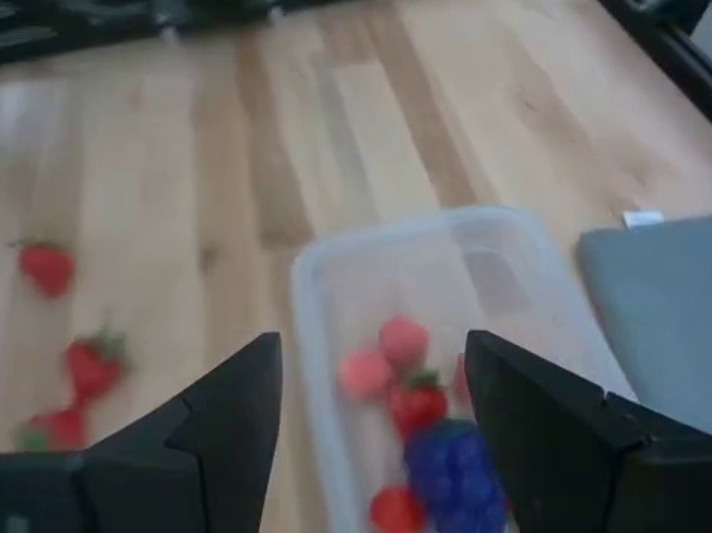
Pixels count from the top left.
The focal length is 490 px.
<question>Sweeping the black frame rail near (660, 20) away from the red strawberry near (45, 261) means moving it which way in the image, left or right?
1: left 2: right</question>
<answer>2</answer>
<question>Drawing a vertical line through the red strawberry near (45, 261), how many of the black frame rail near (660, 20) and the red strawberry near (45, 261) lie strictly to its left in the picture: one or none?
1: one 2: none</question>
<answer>2</answer>
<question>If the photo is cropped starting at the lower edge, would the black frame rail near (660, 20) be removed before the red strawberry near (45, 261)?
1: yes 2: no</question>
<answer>2</answer>
